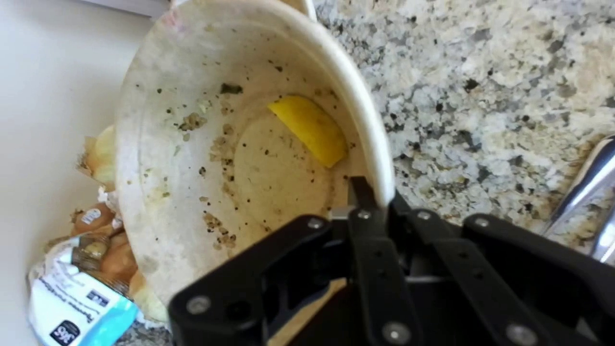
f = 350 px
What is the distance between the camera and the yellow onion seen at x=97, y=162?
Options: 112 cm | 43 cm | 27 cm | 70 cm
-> 43 cm
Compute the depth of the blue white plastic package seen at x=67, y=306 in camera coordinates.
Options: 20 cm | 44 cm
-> 44 cm
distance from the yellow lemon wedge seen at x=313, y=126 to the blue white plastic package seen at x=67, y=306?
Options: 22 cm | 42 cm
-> 42 cm
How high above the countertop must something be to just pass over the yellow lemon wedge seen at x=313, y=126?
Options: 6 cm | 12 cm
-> 12 cm
